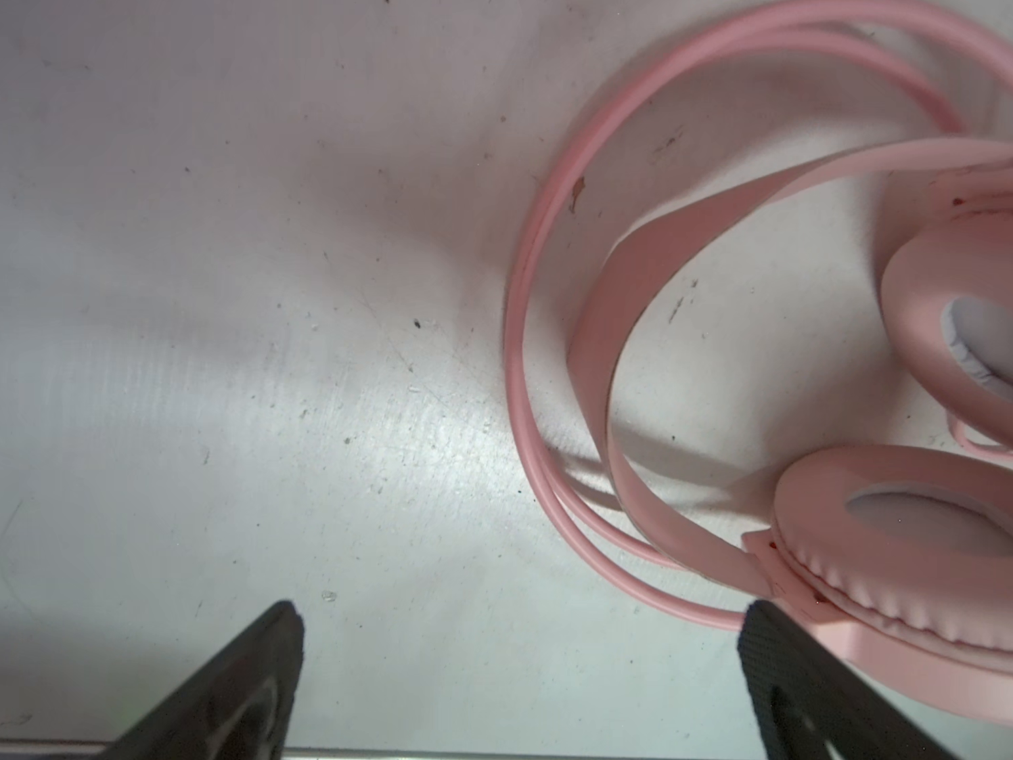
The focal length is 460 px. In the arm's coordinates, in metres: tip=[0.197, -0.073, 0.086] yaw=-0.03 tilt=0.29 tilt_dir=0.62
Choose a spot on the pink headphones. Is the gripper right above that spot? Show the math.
Pink headphones: pixel (1011, 635)
Going straight down, the gripper lands at: (464, 452)
Gap right in the picture: about 0.136 m
Gap up in the picture: about -0.025 m
Picture right, in the arm's axes = (cos(yaw), sin(yaw)) = (cos(-0.03), sin(-0.03)) = (1.000, -0.030)
Picture up, in the arm's axes = (-sin(yaw), cos(yaw)) = (0.030, 1.000)
Move = gap right * picture right + gap up * picture up = 0.136 * (1.000, -0.030) + (-0.025) * (0.030, 1.000) = (0.135, -0.029) m
Goal = tip + move = (0.197, -0.073) + (0.135, -0.029) = (0.332, -0.102) m
Length of the move = sqrt(0.135^2 + (-0.029)^2) = 0.138 m
Lined up (within 0.02 m)? 0.138 >= 0.02, so no
